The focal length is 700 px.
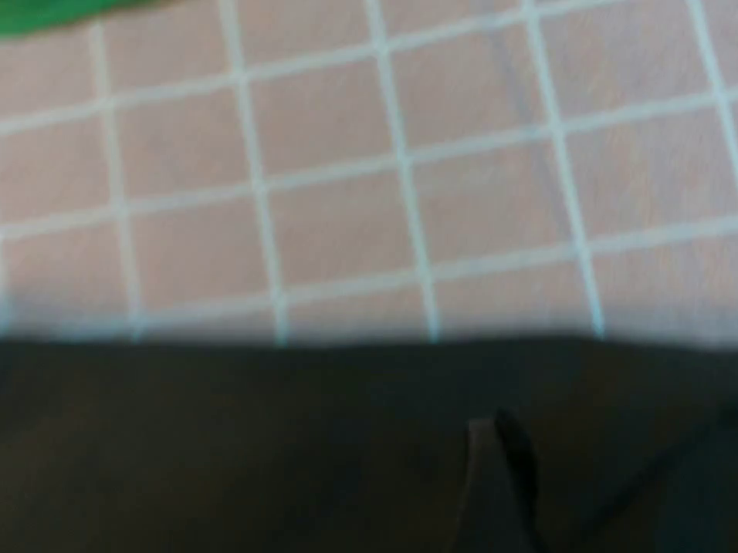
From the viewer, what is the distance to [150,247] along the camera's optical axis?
0.223 m

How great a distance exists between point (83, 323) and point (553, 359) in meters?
0.148

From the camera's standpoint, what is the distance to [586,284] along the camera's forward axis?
0.201 meters

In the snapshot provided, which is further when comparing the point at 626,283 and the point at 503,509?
the point at 626,283

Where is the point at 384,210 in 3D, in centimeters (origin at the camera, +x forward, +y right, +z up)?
(21.3, 0.5, 2.0)

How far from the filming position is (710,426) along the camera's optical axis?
0.647 ft

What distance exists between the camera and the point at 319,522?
0.699ft

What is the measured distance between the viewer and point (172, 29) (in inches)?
8.95

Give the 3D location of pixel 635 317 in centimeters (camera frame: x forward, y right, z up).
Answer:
(20.0, 7.6, -1.2)

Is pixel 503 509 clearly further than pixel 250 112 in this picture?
No

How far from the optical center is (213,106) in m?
0.224

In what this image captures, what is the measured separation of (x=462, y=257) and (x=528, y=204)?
2.5 cm

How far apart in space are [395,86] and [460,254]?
0.182 ft

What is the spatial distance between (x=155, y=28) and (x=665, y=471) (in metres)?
0.207

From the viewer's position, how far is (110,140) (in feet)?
0.748

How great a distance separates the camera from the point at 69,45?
0.232 m

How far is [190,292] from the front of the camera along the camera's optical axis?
0.221 meters

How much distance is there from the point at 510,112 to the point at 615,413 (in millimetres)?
93

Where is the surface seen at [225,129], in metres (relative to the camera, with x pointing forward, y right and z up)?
(0.222, -0.046, 0.046)

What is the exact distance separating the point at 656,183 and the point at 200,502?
167 millimetres
